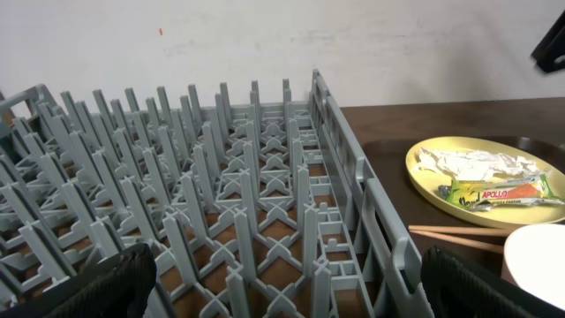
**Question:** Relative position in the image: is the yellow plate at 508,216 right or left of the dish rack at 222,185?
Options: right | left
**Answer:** right

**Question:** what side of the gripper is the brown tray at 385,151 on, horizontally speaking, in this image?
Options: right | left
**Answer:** right

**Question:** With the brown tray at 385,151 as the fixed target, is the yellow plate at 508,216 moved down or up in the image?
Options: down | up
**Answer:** up

